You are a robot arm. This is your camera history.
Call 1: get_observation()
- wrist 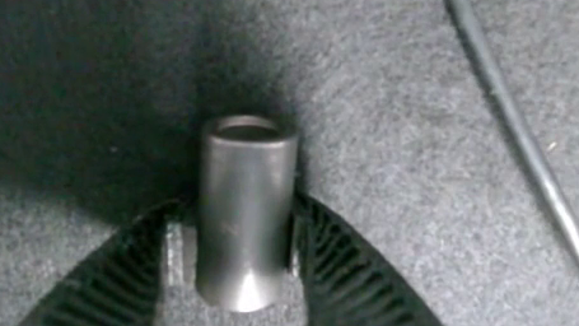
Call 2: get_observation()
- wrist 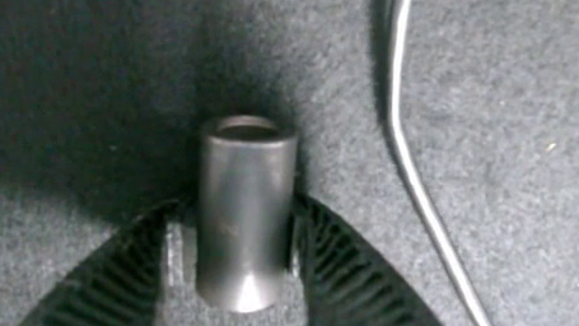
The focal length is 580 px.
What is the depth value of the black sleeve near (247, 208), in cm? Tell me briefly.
I'd estimate 10.6 centimetres.
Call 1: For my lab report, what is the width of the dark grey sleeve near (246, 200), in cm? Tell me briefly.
Close to 1.8 centimetres.
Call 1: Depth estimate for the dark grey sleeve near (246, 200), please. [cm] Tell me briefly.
Estimated at 10.8 centimetres.
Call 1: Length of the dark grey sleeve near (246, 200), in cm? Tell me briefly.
Maybe 3.8 centimetres.
